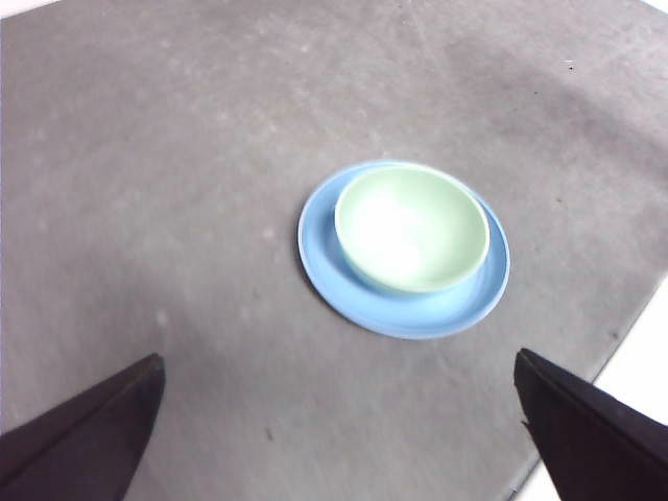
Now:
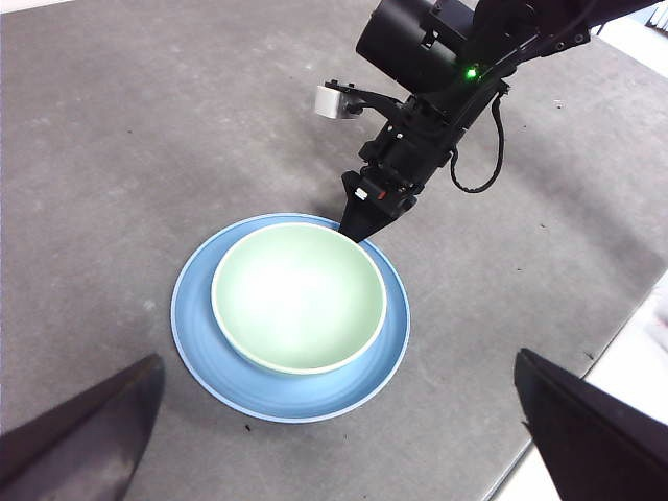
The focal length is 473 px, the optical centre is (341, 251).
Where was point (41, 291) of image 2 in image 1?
[54, 315]
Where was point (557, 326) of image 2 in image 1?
[579, 307]
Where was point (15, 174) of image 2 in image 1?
[17, 195]
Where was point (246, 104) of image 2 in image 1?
[243, 97]
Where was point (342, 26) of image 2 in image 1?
[336, 0]
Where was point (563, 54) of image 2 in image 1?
[572, 7]
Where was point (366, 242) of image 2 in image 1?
moved
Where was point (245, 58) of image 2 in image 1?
[238, 47]
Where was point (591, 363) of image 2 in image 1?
[616, 344]
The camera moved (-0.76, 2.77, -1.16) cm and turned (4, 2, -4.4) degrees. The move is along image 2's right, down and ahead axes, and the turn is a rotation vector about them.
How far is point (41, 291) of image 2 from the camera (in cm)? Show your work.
Same point in image 1: (54, 315)
Lens distortion: small
Corrected for the turn = (54, 315) rotated by (-4, -2, 4.4) degrees = (22, 327)
Parallax in y = 327 − 291 = 36 px
Pixels from centre = 327 − 251 = 76 px
Depth = (focal length × move down − pixels from centre × move ahead) / parallax = (473 × 2.77 − 76 × (-1.16)) / 36 = (1310.21 − (-88.16)) / 36 = 1398.37 / 36 = 38.8 cm
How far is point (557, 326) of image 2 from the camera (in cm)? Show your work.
Same point in image 1: (579, 307)
Lens distortion: small
Corrected for the turn = (579, 307) rotated by (-4, -2, 4.4) degrees = (555, 357)
Parallax in y = 357 − 326 = 31 px
Pixels from centre = 357 − 251 = 106 px
Depth = (focal length × move down − pixels from centre × move ahead) / parallax = (473 × 2.77 − 106 × (-1.16)) / 31 = (1310.21 − (-122.96)) / 31 = 1433.17 / 31 = 46.2 cm
